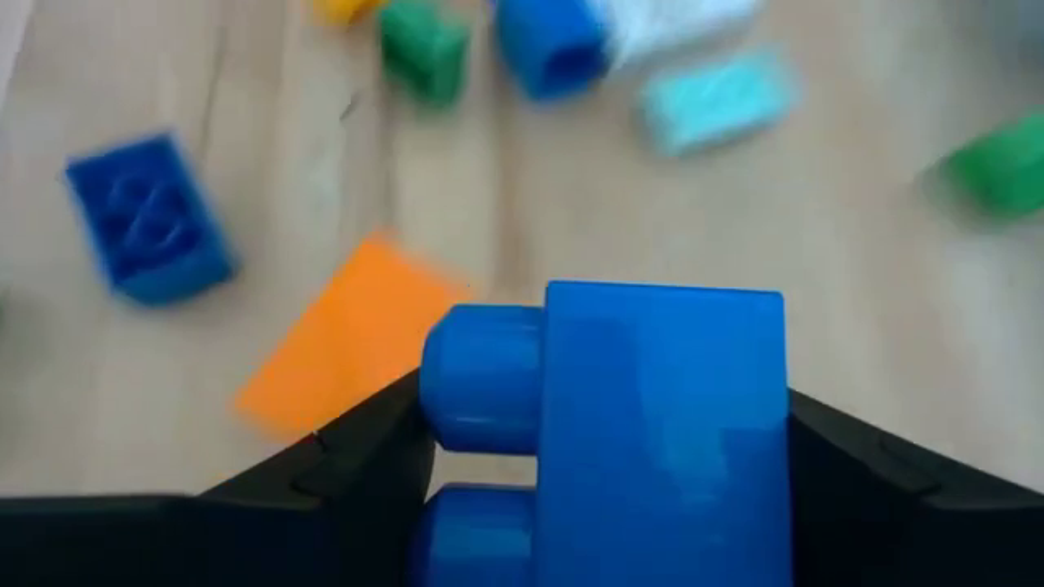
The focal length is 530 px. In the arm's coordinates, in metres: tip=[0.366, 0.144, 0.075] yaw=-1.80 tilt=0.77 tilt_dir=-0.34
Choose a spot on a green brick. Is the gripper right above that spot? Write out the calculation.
Green brick: at (426, 38)
Going straight down, the gripper lands at: (576, 384)
Offset right in the image ≈ -0.043 m
Offset up in the image ≈ 0.138 m
Image right, in the arm's axes = (cos(yaw), sin(yaw)) = (cos(-1.80), sin(-1.80)) = (-0.227, -0.974)
Image up, in the arm's axes = (-sin(yaw), cos(yaw)) = (0.974, -0.227)
Move = offset right × image right + offset up × image up = -0.043 × (-0.227, -0.974) + 0.138 × (0.974, -0.227) = (0.144, 0.011) m
Goal = tip + move = (0.366, 0.144) + (0.144, 0.011) = (0.510, 0.155) m
Length of the move = √(0.144² + 0.011²) = 0.144 m
Lined up (within 0.02 m)? 0.144 ≥ 0.02, so no
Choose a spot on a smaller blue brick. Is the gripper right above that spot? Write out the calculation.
Smaller blue brick: at (165, 258)
Going straight down, the gripper lands at: (576, 384)
Offset right in the image ≈ -0.118 m
Offset up in the image ≈ 0.048 m
Image right, in the arm's axes = (cos(yaw), sin(yaw)) = (cos(-1.80), sin(-1.80)) = (-0.227, -0.974)
Image up, in the arm's axes = (-sin(yaw), cos(yaw)) = (0.974, -0.227)
Move = offset right × image right + offset up × image up = -0.118 × (-0.227, -0.974) + 0.048 × (0.974, -0.227) = (0.074, 0.104) m
Goal = tip + move = (0.366, 0.144) + (0.074, 0.104) = (0.440, 0.248) m
Length of the move = √(0.074² + 0.104²) = 0.128 m
Lined up (within 0.02 m)? 0.128 ≥ 0.02, so no
